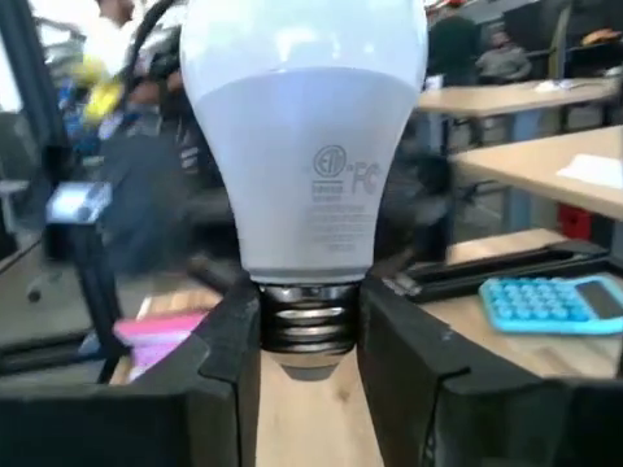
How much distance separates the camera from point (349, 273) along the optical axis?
0.10 metres

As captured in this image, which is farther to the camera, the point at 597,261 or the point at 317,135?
the point at 597,261

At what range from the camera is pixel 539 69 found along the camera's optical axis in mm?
3590

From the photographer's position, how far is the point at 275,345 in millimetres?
101

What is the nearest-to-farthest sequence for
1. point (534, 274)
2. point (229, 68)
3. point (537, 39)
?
1. point (229, 68)
2. point (534, 274)
3. point (537, 39)

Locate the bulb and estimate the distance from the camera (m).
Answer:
(301, 143), 0.094 m

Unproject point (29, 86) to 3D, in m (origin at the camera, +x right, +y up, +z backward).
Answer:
(-0.324, 0.169, -0.447)

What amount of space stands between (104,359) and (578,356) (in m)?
0.59

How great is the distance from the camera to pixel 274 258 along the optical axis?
0.332 feet

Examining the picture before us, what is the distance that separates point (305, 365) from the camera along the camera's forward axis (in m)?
0.10

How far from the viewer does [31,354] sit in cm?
58.1

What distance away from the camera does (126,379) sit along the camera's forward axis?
1.720 feet

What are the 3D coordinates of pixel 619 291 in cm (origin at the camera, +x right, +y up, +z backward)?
(38.2, -7.2, -56.1)

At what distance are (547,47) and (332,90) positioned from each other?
4.24m

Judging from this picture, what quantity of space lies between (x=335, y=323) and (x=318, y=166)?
0.04 metres

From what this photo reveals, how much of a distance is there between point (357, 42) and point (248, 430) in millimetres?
82

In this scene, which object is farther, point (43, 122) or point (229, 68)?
point (43, 122)

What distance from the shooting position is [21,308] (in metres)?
2.26
